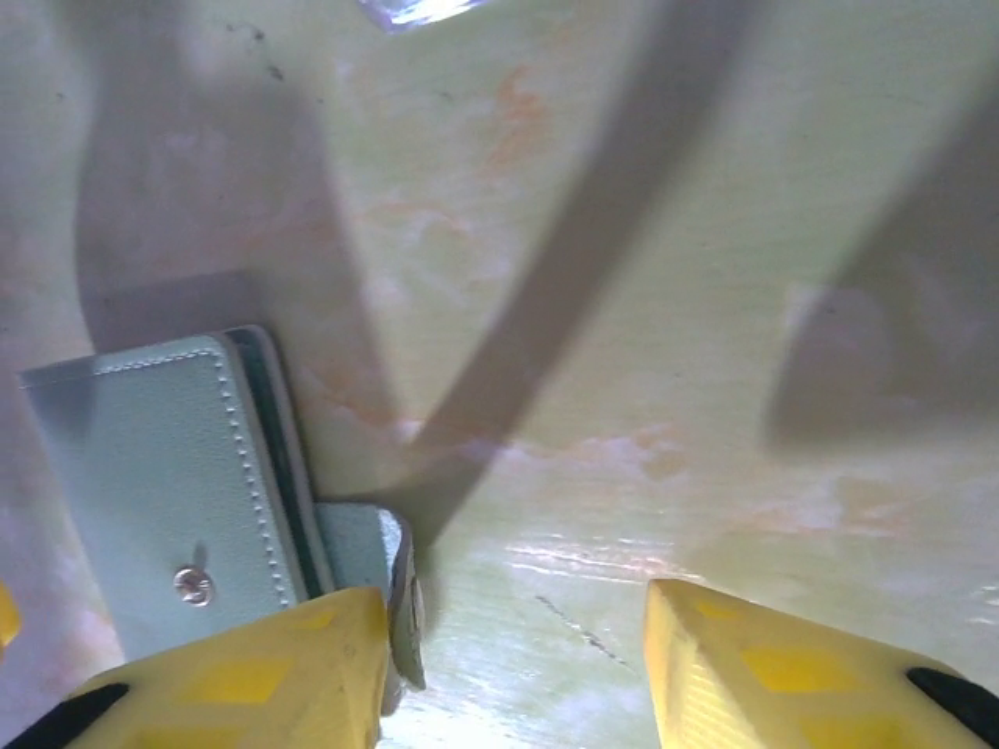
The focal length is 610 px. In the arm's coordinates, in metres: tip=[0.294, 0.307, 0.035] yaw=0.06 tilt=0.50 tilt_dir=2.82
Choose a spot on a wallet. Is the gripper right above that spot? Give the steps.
Wallet: pixel (172, 437)
Going straight down, the gripper lands at: (567, 547)
Gap right in the picture: about -0.078 m
Gap up in the picture: about 0.017 m
Picture right, in the arm's axes = (cos(yaw), sin(yaw)) = (cos(0.06), sin(0.06)) = (0.998, 0.060)
Picture up, in the arm's axes = (-sin(yaw), cos(yaw)) = (-0.060, 0.998)
Move = gap right * picture right + gap up * picture up = -0.078 * (0.998, 0.060) + 0.017 * (-0.060, 0.998) = (-0.079, 0.012) m
Target = tip + move = (0.294, 0.307) + (-0.079, 0.012) = (0.215, 0.319) m
Distance to move = sqrt((-0.079)^2 + 0.012^2) = 0.080 m
Lined up (within 0.02 m)? 0.080 >= 0.02, so no
